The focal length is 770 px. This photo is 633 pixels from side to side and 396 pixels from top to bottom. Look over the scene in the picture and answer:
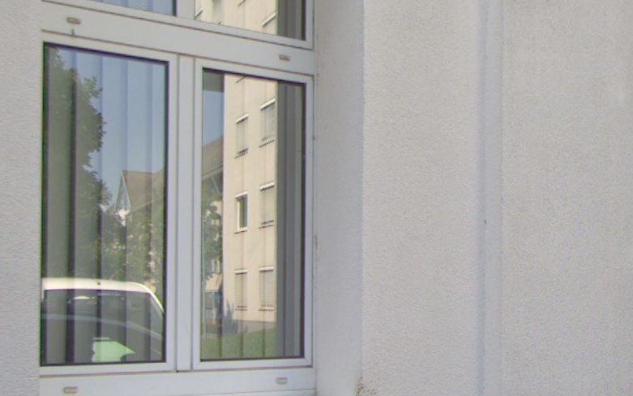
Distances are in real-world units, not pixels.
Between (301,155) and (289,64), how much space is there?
0.37 metres

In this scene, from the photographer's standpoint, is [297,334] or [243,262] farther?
[243,262]

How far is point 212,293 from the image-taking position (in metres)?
3.64

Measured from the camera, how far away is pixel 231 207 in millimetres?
3594

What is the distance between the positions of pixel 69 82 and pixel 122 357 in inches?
45.4

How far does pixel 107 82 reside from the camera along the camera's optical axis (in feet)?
11.5

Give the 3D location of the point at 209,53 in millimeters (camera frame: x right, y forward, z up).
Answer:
(-423, 3178, 542)

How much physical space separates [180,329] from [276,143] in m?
1.18

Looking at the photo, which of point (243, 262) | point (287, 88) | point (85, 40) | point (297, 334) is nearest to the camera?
point (85, 40)

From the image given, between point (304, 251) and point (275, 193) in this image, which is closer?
point (304, 251)

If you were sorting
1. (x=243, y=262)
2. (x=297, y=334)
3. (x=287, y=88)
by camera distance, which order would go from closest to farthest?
(x=297, y=334)
(x=287, y=88)
(x=243, y=262)

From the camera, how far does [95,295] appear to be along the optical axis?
339 centimetres

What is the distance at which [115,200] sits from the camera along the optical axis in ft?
11.5

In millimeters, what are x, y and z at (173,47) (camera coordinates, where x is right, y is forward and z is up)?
(-551, 3102, 547)

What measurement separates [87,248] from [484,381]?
5.82ft

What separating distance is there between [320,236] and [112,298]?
1.00 m

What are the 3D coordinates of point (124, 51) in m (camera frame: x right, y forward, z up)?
(-0.75, 3.16, 0.54)

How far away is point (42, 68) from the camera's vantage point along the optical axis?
11.0ft

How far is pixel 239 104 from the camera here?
3.83 metres

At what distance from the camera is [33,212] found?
2.96m

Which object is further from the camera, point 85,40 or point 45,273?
point 45,273

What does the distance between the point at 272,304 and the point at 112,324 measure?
2.49 ft

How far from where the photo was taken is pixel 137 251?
3.45m
